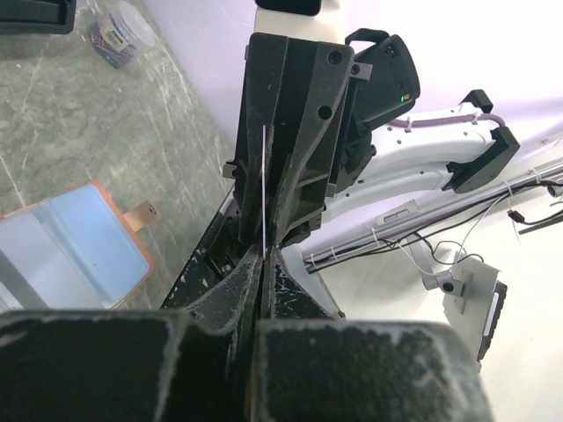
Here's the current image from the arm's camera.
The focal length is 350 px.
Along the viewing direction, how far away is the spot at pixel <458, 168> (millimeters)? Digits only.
459
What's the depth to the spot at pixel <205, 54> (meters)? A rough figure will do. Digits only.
0.69
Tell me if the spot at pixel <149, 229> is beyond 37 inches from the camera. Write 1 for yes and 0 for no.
0
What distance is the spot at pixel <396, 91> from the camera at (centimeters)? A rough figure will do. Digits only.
28
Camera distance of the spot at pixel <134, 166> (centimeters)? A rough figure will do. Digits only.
39
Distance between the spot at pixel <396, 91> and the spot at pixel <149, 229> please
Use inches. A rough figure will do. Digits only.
11
